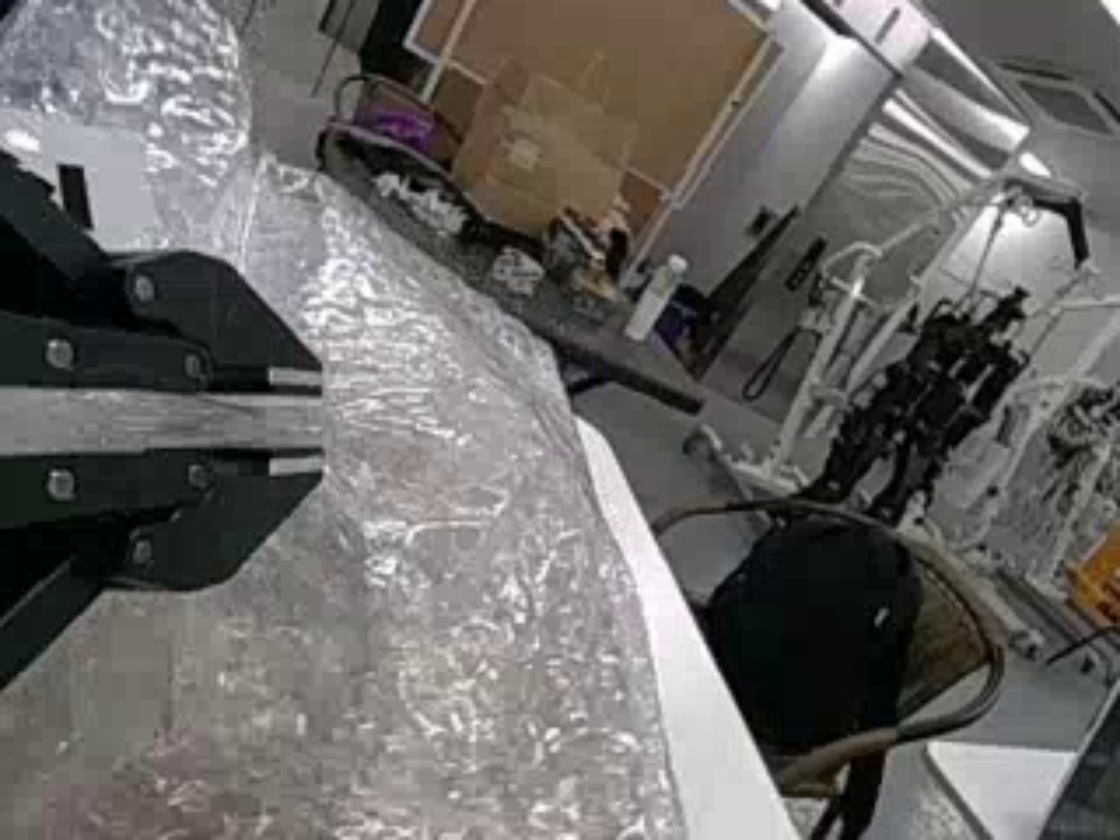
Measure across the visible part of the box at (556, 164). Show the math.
Actual span ~ 37.7 cm
Endpoints: (471, 127), (618, 192)
Span in pixels = sqrt((618 - 471)**2 + (192 - 127)**2) = 161 px
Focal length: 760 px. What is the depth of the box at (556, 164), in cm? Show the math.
Distance from the camera = focal length * actual span / span in pixels = 760 * 37.7 / 161 = 178.0 cm
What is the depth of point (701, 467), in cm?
357.6
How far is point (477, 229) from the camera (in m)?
1.479
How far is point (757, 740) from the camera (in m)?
1.235
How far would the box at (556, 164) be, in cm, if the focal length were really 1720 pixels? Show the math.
Distance from the camera = focal length * actual span / span in pixels = 1720 * 37.7 / 161 = 402.8 cm
